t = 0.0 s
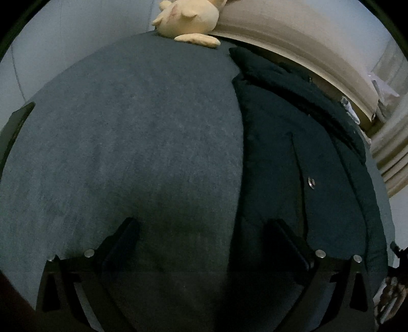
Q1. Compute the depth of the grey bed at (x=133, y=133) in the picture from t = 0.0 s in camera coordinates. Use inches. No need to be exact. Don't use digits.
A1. five inches

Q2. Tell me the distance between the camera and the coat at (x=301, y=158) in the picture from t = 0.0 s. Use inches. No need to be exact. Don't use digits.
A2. seven inches

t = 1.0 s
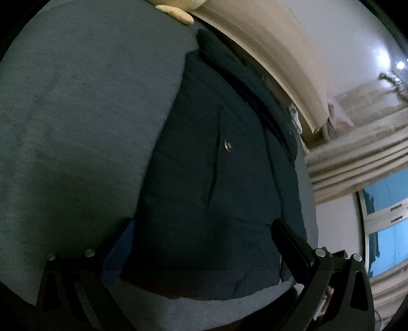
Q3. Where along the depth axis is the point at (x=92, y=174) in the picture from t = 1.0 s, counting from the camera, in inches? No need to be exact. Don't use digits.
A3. four inches

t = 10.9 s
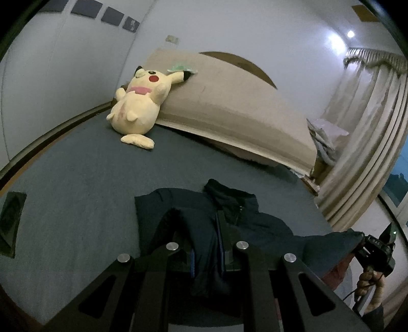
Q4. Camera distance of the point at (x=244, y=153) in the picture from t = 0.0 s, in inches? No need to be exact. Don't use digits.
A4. six inches

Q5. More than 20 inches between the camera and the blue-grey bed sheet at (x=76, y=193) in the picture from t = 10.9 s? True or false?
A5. false

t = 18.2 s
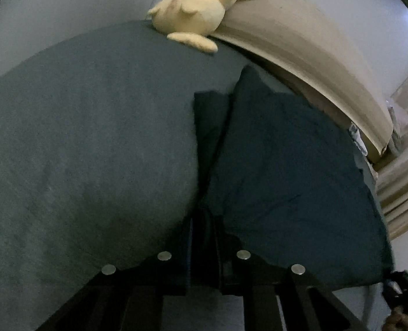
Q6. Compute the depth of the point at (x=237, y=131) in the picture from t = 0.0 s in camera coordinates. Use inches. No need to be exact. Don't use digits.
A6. seven inches

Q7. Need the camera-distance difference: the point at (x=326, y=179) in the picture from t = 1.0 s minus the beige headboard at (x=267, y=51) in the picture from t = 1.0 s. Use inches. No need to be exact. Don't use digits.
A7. twenty-seven inches

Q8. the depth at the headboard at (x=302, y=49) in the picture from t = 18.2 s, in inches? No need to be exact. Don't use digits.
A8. seventeen inches

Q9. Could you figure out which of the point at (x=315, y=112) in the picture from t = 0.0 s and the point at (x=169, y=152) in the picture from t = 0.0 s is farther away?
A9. the point at (x=315, y=112) in the picture from t = 0.0 s

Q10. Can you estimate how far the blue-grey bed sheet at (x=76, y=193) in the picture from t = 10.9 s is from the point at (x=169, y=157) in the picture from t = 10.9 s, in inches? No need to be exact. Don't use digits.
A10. thirteen inches

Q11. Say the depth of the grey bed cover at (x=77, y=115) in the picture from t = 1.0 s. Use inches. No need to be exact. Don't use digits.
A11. four inches

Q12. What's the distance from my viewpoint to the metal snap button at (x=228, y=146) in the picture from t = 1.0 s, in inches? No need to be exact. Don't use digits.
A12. nine inches

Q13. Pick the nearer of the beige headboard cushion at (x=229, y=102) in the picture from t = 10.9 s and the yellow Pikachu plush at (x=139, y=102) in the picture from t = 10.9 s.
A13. the yellow Pikachu plush

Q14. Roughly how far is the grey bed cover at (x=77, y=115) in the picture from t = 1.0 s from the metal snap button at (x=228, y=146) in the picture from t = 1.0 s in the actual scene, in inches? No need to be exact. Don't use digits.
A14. seven inches

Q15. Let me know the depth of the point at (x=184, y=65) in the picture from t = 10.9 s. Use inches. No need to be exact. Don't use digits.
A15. twenty-three inches

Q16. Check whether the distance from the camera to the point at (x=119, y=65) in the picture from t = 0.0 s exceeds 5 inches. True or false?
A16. true

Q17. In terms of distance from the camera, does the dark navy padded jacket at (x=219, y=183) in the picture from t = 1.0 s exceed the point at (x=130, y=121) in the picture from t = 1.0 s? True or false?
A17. true

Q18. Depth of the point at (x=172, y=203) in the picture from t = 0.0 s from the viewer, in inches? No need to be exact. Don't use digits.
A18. five inches

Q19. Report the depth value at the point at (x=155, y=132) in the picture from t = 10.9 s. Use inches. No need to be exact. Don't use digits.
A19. twenty-four inches

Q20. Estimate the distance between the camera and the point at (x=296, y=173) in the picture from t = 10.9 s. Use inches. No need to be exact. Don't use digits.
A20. forty-four inches

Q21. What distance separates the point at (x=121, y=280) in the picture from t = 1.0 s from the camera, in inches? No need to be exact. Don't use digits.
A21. three inches

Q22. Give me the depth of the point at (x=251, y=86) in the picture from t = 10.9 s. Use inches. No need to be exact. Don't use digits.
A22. twenty-seven inches

